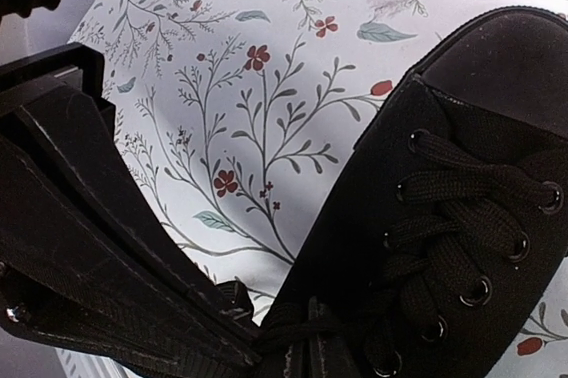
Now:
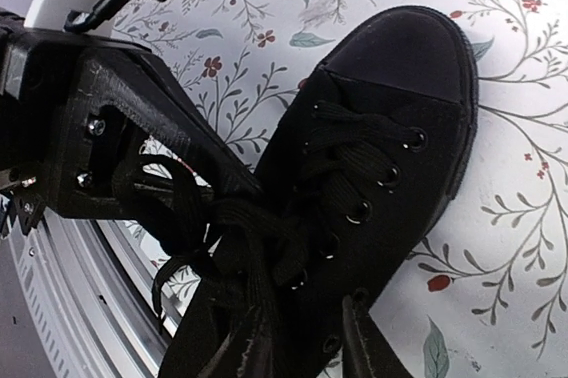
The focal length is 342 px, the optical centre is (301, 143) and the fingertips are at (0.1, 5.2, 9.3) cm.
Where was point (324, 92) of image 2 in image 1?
[425, 117]
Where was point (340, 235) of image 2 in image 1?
[449, 319]
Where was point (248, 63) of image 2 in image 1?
[304, 56]
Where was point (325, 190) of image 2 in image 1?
[432, 260]
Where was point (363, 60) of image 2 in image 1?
[477, 77]
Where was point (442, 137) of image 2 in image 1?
out of view
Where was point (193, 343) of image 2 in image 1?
out of view
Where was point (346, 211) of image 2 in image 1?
[460, 291]
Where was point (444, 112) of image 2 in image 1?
out of view
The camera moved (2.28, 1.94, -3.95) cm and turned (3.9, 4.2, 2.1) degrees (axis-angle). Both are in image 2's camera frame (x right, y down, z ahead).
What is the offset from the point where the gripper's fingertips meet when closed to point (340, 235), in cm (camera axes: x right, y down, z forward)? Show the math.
In image 1: (449, 319)
Lens distortion: too large to triangulate
Estimated depth: about 11.5 cm
Right of the camera = (x - centre x) * depth / focal length = (340 - 301) * 11.5 / 342 = 1.3 cm
Down from the camera = (y - centre y) * depth / focal length = (235 - 143) * 11.5 / 342 = 3.1 cm
From the fingertips = (right, down, depth) - fingertips = (1.3, 3.1, 11.5) - (0.1, 5.2, 9.3) = (1.2, -2.1, 2.2) cm
Between the fingers? no
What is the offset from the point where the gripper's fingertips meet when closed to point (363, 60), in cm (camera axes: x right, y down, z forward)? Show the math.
In image 1: (477, 77)
Lens distortion: too large to triangulate
Estimated depth: about 14.5 cm
Right of the camera = (x - centre x) * depth / focal length = (363 - 301) * 14.5 / 342 = 2.6 cm
Down from the camera = (y - centre y) * depth / focal length = (60 - 143) * 14.5 / 342 = -3.5 cm
From the fingertips = (right, down, depth) - fingertips = (2.6, -3.5, 14.5) - (0.1, 5.2, 9.3) = (2.5, -8.7, 5.2) cm
Between the fingers? no
